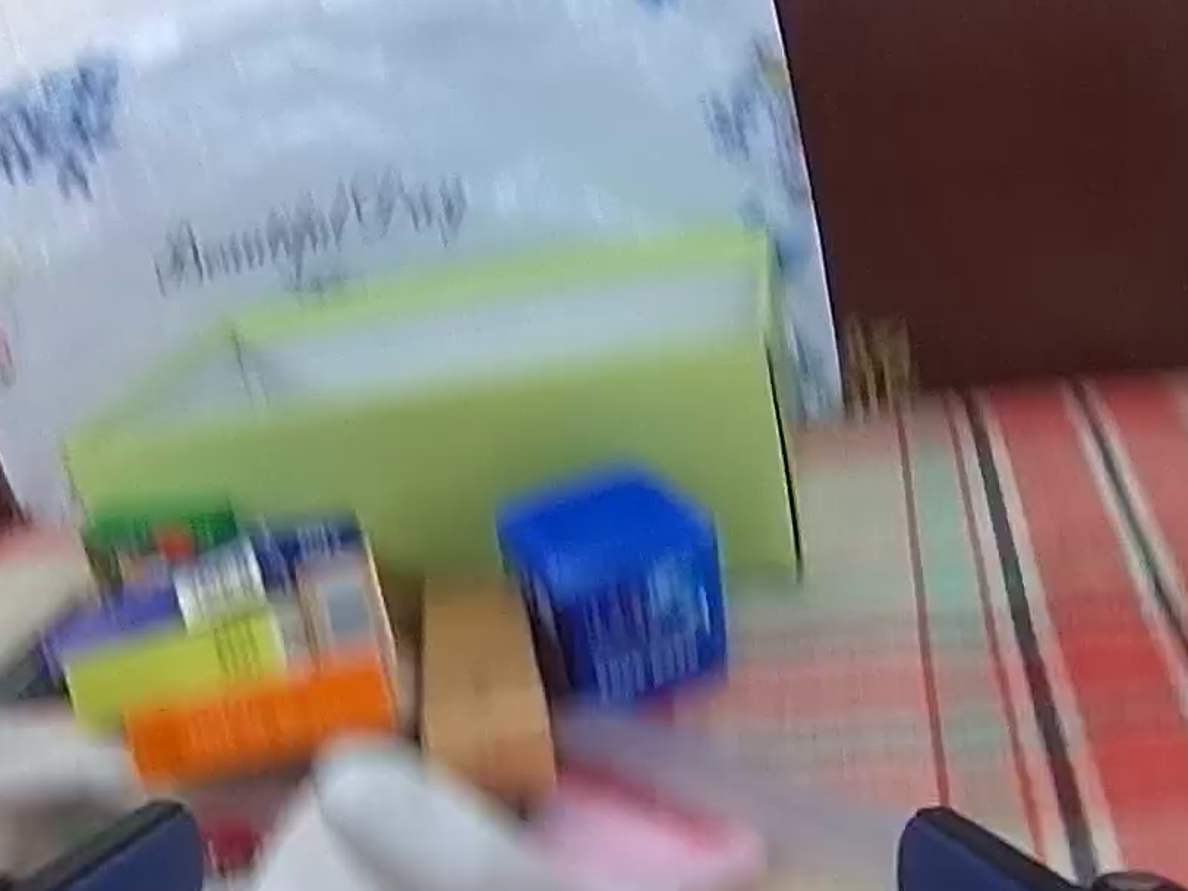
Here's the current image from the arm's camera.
Q1. Starting at the middle of the photo, does the path to the orange box at (265,731) head towards or away from the right border?
A1. away from

Q2. If the robot grabbed at the view's centre and missed the orange box at (265,731), which way should the next attempt move, left or right?
A2. left

